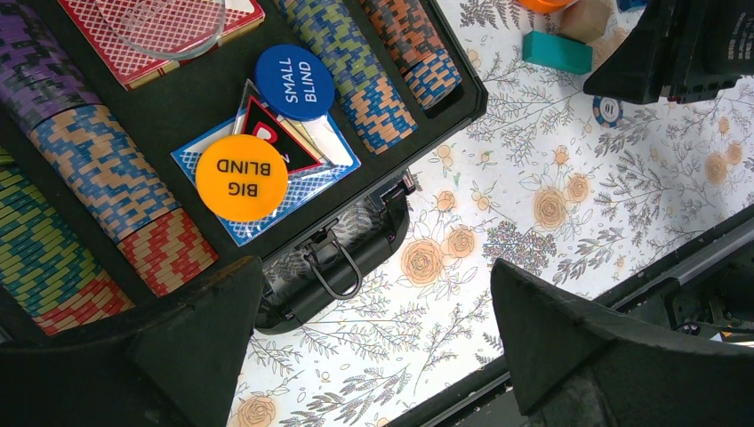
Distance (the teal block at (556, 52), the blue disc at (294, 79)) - 27.2 cm.
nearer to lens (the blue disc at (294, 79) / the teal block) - The blue disc.
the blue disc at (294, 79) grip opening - 4.8 cm.
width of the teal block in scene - 3.0 cm.
